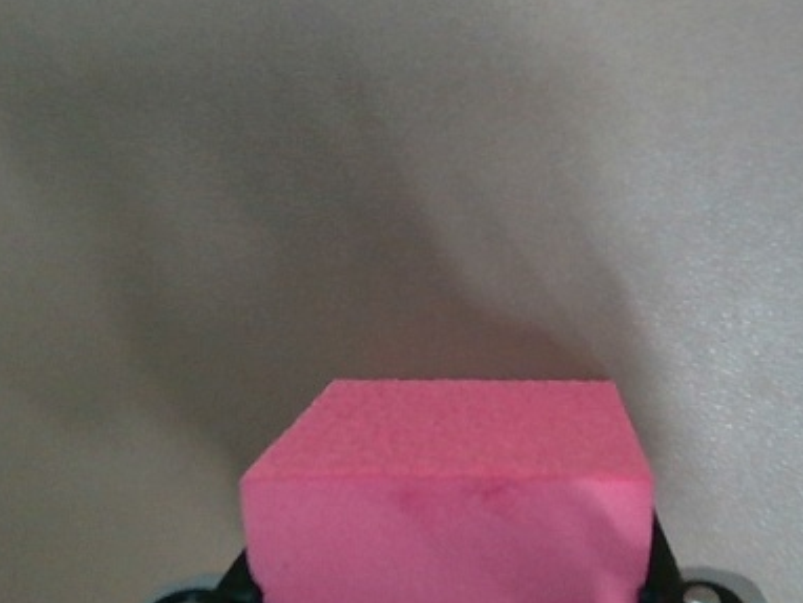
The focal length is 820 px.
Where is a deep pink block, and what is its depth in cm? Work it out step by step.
Pixel: (446, 534)
Edge pixels: (249, 552), (648, 552)
Size in pixels = 648 - 249 = 399 px
True size: about 5.8 cm
Distance = focal length * true size / size in pixels = 820 * 5.8 / 399 = 11.9 cm
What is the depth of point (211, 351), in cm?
17.4
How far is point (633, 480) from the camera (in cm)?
11.7
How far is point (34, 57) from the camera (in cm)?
17.2
